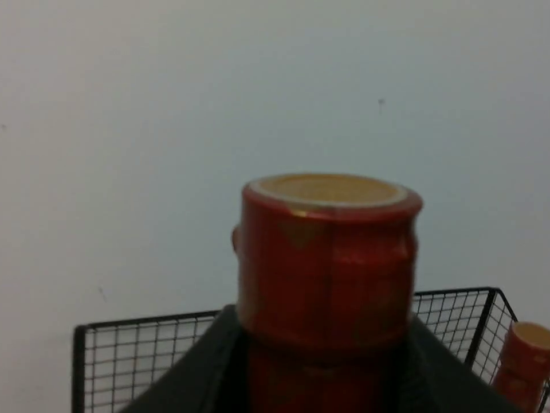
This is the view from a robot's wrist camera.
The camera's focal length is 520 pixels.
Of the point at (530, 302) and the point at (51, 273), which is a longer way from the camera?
The point at (530, 302)

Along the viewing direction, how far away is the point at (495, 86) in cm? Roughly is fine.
44 cm

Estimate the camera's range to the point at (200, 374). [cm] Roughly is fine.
8 cm

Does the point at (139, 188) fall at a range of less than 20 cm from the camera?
No

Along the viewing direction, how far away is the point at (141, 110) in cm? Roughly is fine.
35 cm

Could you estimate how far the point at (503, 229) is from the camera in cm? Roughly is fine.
51 cm

